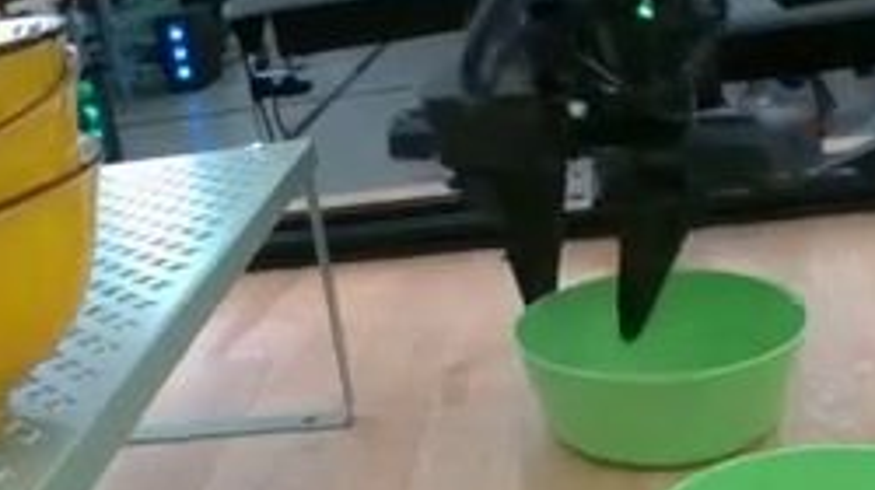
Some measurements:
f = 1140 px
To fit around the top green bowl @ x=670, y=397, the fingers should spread 9.9 cm.
